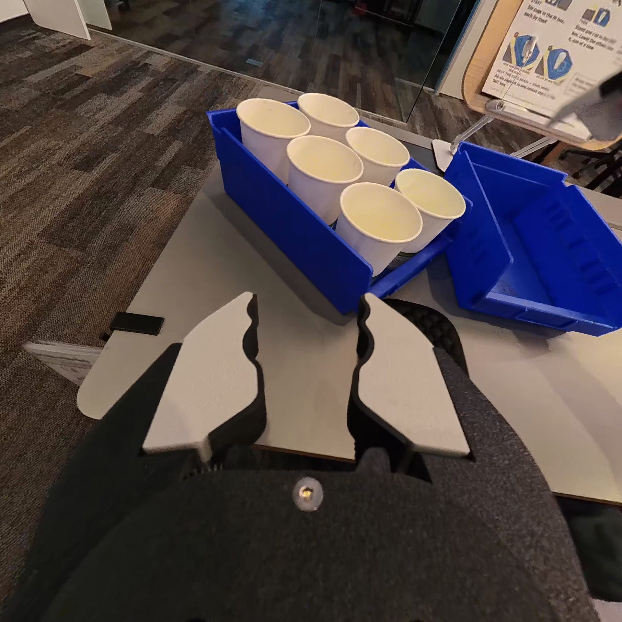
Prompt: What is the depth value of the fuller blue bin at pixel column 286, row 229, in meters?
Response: 0.313 meters

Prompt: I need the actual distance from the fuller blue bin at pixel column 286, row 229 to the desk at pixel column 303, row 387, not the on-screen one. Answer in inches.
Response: 7.2 inches

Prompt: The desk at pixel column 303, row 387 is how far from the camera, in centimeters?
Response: 26.8 centimeters

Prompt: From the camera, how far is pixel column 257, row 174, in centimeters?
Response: 29.4 centimeters

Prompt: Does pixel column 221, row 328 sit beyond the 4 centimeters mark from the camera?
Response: yes

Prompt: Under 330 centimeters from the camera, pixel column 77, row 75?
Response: yes

